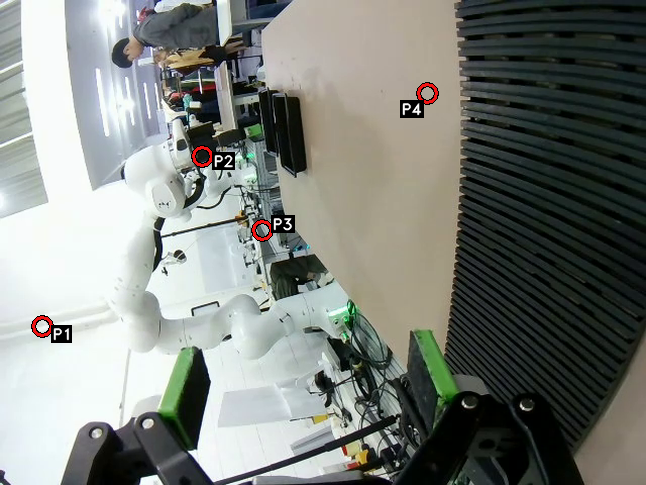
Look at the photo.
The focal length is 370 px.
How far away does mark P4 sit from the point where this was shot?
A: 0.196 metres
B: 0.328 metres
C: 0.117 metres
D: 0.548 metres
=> B
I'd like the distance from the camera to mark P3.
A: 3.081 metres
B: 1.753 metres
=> A
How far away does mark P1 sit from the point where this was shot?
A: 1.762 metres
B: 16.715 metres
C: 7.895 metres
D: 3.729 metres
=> D
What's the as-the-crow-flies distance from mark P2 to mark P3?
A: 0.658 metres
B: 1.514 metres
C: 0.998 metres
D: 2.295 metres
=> D
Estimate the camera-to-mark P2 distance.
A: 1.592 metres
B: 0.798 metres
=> B
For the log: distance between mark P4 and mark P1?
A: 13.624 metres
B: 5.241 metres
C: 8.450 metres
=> B
